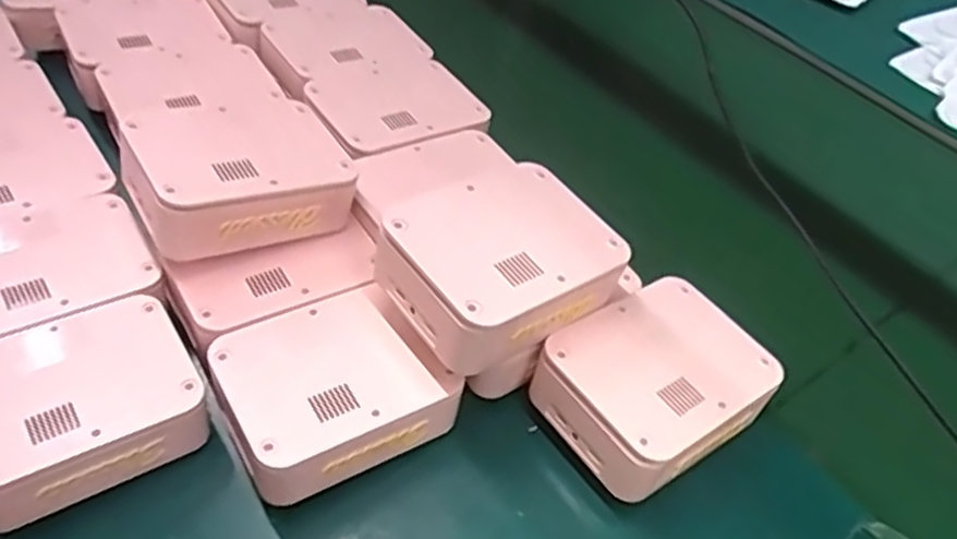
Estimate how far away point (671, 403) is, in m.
0.442
